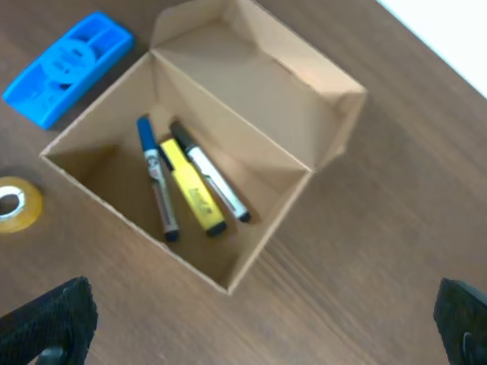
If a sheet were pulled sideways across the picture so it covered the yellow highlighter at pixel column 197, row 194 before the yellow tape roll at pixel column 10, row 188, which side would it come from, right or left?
right
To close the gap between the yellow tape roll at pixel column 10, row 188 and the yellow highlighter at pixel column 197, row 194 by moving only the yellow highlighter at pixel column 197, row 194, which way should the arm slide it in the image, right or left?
left
